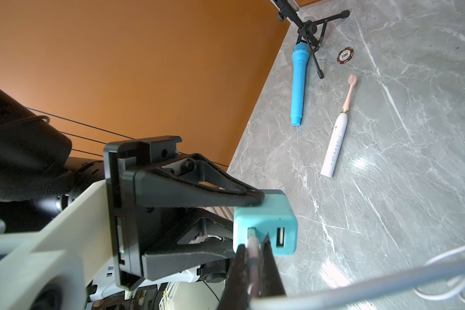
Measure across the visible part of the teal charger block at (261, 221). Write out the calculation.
Actual size ~ 3.9 cm
Endpoints: (234, 220), (297, 224)
Size in pixels = sqrt((297 - 234)**2 + (224 - 220)**2) = 63 px
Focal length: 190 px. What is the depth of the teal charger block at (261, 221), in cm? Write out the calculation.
Distance from the camera = focal length * actual size / size in pixels = 190 * 3.9 / 63 = 11.8 cm
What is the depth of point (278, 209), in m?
0.121
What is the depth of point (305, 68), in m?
0.535
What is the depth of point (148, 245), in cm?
13.0
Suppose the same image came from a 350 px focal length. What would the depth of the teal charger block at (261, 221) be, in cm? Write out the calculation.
Distance from the camera = focal length * actual size / size in pixels = 350 * 3.9 / 63 = 21.7 cm
